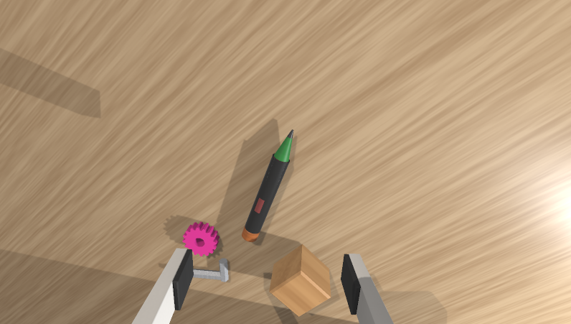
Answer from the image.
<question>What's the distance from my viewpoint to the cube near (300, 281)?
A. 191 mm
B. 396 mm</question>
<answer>A</answer>
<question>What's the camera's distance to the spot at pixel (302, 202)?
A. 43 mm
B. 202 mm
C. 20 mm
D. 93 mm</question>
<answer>B</answer>
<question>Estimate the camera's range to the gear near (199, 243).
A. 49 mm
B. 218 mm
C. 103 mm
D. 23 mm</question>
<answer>B</answer>
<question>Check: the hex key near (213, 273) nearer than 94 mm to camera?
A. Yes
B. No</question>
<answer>B</answer>
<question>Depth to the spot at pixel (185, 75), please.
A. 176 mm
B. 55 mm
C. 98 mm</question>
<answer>A</answer>
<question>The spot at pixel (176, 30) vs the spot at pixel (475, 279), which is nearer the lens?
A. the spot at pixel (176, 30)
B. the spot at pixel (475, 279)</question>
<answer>A</answer>
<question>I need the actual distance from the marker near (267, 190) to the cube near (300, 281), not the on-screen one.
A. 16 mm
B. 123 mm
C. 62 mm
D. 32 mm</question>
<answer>C</answer>
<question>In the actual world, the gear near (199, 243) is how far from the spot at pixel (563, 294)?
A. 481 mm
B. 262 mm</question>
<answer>B</answer>
